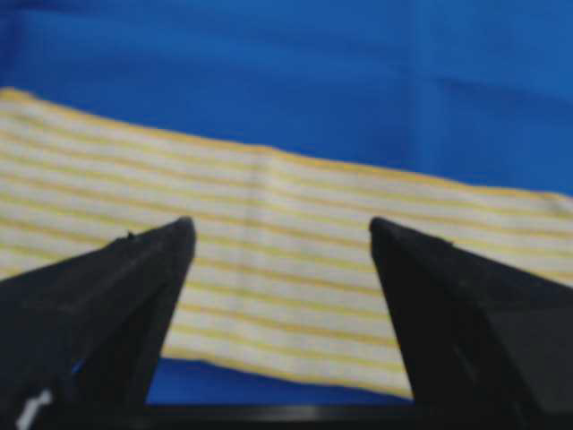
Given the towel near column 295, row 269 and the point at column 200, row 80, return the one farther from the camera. The point at column 200, row 80.
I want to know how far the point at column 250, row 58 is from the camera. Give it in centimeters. Around 36.9 cm.
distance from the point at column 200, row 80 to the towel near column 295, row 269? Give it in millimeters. Around 137 mm.
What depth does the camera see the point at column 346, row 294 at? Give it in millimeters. Around 300 mm.
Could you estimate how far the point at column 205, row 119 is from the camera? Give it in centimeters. Around 34.2 cm.
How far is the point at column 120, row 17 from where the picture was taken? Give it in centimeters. Around 37.2 cm.
